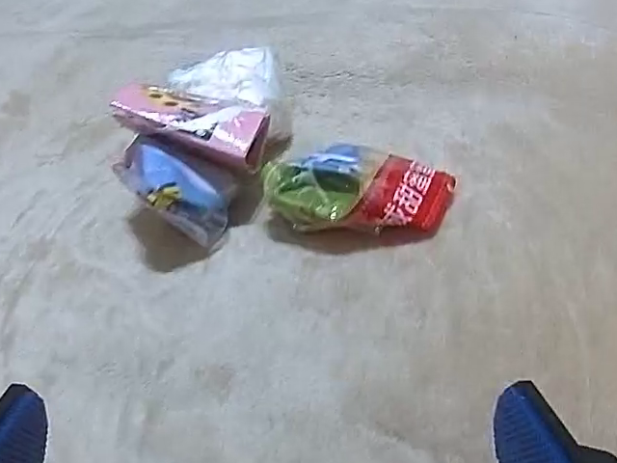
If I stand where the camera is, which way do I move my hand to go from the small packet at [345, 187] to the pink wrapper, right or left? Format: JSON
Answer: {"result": "left"}
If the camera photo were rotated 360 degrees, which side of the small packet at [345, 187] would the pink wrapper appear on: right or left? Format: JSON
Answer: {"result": "left"}
